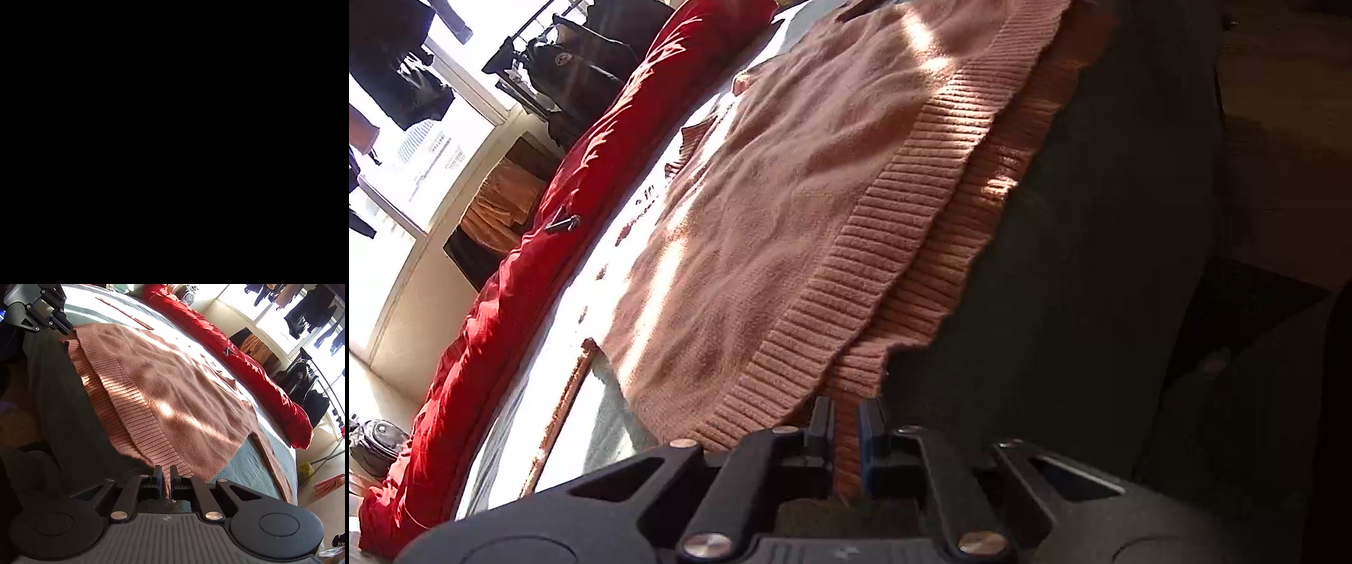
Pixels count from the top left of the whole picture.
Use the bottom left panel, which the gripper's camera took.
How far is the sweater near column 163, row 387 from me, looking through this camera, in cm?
It's about 30.5 cm away.
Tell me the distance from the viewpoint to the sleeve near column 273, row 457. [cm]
Roughly 44.6 cm from the viewpoint.
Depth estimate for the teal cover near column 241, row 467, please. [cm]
I'd estimate 31.6 cm.
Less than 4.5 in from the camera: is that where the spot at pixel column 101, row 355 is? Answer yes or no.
No
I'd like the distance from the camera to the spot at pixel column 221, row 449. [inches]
11.5 in or so.
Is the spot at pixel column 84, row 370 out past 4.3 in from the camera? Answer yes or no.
Yes
